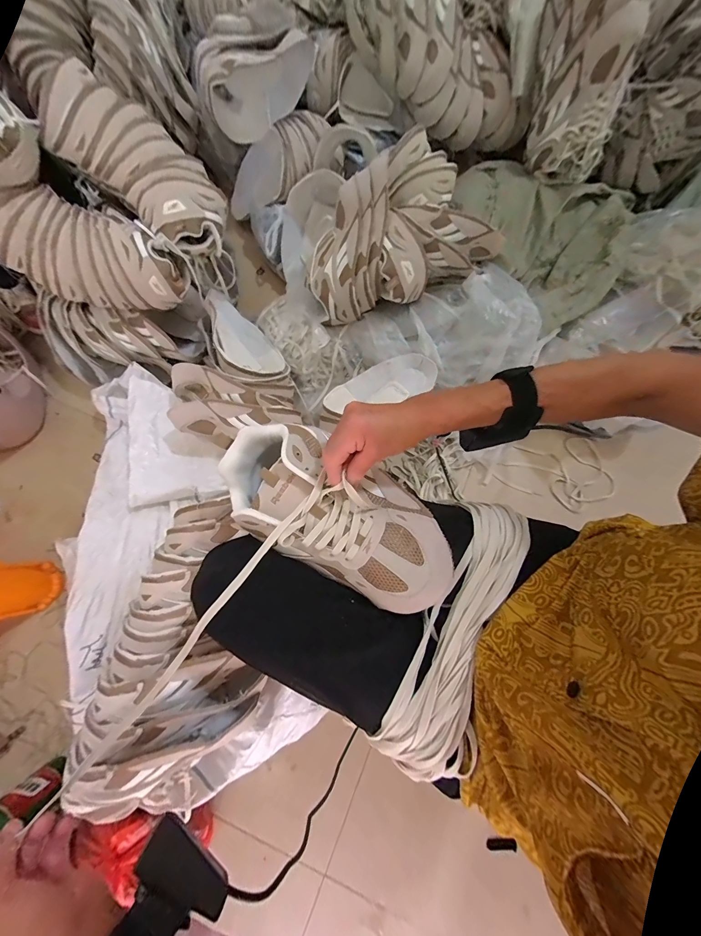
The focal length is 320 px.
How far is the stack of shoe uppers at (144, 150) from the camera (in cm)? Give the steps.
Edges: (42, 86), (224, 228)
Real size ≈ 42.1 cm
Apparent size = √((224 − 42)² + (228 − 86)²) = 231 px
Distance = focal length × real size ÷ apparent size = 320 × 42.1 ÷ 231 = 58.3 cm
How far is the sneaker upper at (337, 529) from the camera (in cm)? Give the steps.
Edges: (230, 445), (452, 585)
Real size ≈ 28.6 cm
Apparent size = √((452 − 230)² + (585 − 445)²) = 262 px
Distance = focal length × real size ÷ apparent size = 320 × 28.6 ÷ 262 = 34.9 cm
